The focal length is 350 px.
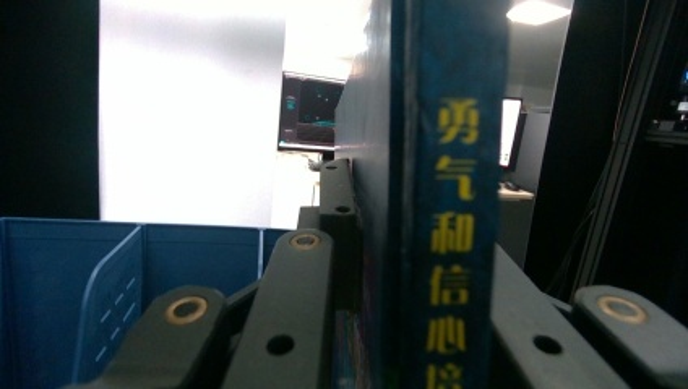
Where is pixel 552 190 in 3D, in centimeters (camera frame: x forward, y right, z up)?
(145.4, 87.4, 1.4)

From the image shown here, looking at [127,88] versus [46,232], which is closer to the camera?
[46,232]

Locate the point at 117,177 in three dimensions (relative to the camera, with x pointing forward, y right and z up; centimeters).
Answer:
(136.2, -87.8, 6.4)

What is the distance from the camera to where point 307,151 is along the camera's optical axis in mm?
1715

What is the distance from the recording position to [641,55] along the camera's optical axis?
3.947ft

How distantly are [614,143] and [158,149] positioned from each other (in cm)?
173.5

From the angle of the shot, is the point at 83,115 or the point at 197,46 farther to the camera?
the point at 197,46

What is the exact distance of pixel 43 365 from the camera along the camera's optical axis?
0.826ft

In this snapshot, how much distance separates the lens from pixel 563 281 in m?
1.490

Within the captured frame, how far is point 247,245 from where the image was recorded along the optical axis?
260 mm

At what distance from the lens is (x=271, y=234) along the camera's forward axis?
10.29 inches

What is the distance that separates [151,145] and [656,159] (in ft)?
6.176

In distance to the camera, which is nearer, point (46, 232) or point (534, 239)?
point (46, 232)

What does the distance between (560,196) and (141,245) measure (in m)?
1.591

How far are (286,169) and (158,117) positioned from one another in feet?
2.244

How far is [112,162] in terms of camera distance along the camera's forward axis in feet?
4.396

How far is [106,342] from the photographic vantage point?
19.4 centimetres
